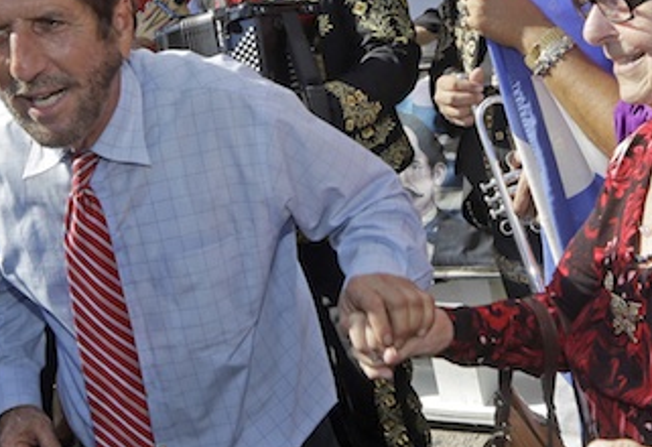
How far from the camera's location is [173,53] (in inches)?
93.0

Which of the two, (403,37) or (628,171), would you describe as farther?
(403,37)

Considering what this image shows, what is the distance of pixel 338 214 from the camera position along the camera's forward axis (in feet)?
7.28

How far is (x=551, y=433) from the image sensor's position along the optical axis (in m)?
1.63

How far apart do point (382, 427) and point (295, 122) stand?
1.28 m

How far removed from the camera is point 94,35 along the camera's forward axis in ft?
7.04

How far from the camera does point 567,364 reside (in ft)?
5.83

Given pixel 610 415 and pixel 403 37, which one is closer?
pixel 610 415

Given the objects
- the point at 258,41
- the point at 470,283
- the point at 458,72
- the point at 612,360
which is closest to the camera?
the point at 612,360

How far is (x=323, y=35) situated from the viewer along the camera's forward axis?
10.8 feet

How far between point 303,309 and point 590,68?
2.68 ft

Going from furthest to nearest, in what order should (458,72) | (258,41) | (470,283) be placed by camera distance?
(470,283) → (458,72) → (258,41)

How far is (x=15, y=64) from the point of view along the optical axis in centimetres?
207

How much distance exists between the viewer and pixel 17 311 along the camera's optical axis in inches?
99.9

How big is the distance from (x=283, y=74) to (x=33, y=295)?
3.02 ft

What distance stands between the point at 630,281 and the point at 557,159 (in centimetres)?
89

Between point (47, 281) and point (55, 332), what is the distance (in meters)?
0.13

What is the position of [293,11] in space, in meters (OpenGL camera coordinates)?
(-0.09, 0.57, -2.85)

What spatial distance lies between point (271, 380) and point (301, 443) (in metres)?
0.14

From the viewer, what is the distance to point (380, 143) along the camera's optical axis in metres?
3.24

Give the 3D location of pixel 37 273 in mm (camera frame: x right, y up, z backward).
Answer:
(-601, -101, -2306)

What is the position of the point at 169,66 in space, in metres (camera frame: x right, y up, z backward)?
(-0.33, 0.34, -2.30)

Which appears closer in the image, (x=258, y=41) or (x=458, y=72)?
(x=258, y=41)
